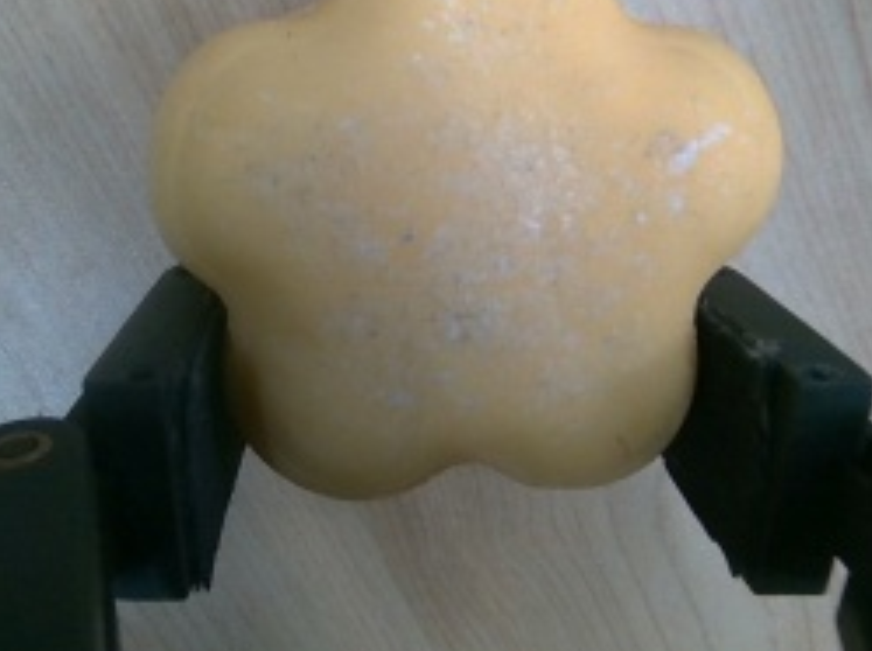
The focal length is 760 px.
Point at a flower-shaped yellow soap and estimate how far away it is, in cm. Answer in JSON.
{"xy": [467, 159], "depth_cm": 6.8}
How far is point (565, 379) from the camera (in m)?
0.074
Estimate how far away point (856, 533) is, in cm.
7.0
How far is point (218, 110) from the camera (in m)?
0.068
